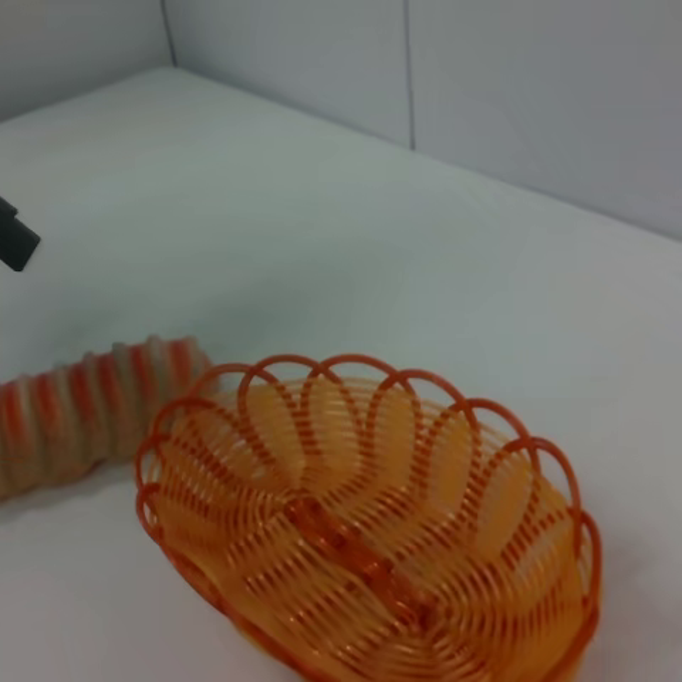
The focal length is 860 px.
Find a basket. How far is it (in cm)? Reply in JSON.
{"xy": [380, 532], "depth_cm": 39.2}
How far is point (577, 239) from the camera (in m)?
0.57
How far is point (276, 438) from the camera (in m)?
0.44
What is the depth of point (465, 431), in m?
0.40
